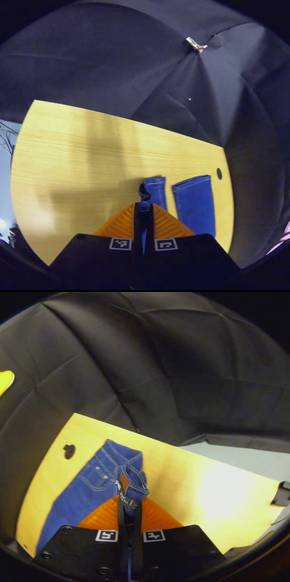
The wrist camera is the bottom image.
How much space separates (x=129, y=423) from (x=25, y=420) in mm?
596

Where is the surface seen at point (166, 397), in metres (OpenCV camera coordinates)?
(0.112, -0.224, 0.623)

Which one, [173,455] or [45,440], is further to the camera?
[45,440]

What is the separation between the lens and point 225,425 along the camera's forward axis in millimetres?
699

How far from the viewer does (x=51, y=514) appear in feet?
0.700

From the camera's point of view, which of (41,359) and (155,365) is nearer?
(41,359)

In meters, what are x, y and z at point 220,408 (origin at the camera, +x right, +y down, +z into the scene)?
(0.405, -0.170, 0.591)

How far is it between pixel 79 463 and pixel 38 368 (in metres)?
0.385

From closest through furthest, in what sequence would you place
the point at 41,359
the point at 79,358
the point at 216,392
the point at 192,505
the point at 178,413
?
the point at 192,505 < the point at 41,359 < the point at 79,358 < the point at 216,392 < the point at 178,413

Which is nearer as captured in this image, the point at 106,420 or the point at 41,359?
the point at 41,359

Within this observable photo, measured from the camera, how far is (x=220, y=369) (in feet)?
1.279

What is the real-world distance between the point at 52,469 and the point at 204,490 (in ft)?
1.357

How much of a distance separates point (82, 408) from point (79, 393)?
0.074 metres

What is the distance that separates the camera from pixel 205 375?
1.453 feet

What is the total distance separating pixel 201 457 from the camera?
23.9 centimetres

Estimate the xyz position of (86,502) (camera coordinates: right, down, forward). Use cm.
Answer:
(-12.2, 16.3, 22.4)

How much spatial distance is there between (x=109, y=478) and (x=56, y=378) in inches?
16.63

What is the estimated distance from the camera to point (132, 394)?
1.985 feet

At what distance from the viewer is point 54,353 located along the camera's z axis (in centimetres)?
28.1

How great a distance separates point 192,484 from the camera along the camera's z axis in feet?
0.705

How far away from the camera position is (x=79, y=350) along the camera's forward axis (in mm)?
365

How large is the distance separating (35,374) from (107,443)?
36.2 centimetres

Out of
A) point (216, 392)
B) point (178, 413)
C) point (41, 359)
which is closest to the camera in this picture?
point (41, 359)
